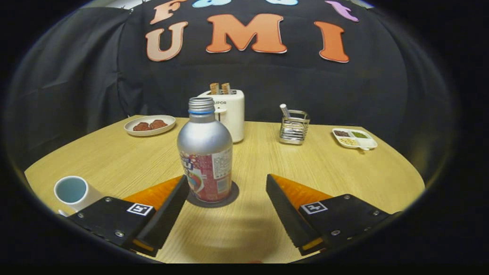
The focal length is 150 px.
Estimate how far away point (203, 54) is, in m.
0.657
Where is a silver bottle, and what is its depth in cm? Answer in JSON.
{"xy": [205, 144], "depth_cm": 16.6}
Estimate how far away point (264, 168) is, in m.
0.313
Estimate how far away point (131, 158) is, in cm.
34.0
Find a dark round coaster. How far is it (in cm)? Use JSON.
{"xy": [207, 204], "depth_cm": 20.7}
